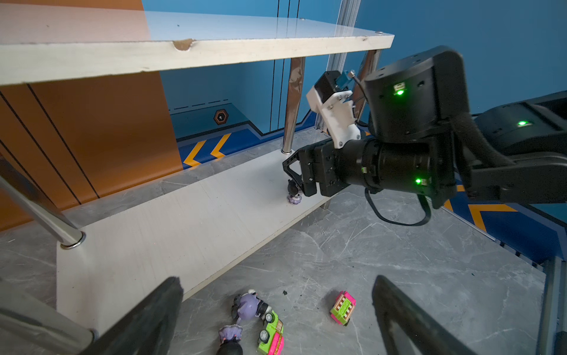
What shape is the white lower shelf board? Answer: A flat rectangle.
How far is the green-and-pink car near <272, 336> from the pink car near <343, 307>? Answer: 11.7 cm
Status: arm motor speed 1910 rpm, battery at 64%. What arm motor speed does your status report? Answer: My status reports an arm motor speed of 1910 rpm.
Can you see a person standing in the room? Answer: No, nobody is visible.
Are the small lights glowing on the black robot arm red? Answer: No, they're green.
